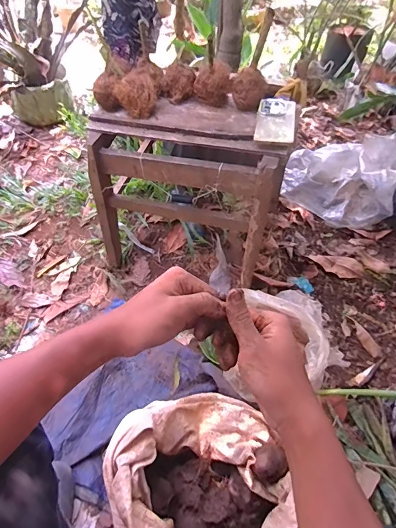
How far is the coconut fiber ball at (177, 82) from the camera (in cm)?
86.3
